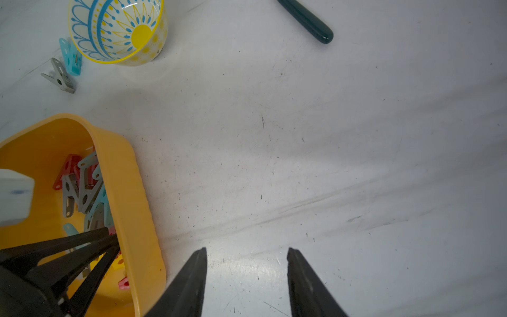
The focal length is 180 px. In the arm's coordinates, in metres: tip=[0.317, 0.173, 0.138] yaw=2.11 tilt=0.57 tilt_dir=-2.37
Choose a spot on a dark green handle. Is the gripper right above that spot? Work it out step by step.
Dark green handle: at (319, 30)
Going straight down, the gripper lands at: (264, 212)
Gap right in the picture ≈ 0.065 m
Gap up in the picture ≈ 0.199 m
Picture right, in the arm's axes = (cos(yaw), sin(yaw)) = (cos(2.11), sin(2.11)) = (-0.513, 0.858)
Picture up, in the arm's axes = (-sin(yaw), cos(yaw)) = (-0.858, -0.513)
Move = gap right · picture right + gap up · picture up = 0.065 · (-0.513, 0.858) + 0.199 · (-0.858, -0.513) = (-0.204, -0.046) m
New position = tip + move = (0.317, 0.173) + (-0.204, -0.046) = (0.113, 0.127) m
Length of the move = √((-0.204)² + (-0.046)²) = 0.209 m
Lined up (within 0.02 m)? 0.209 ≥ 0.02, so no
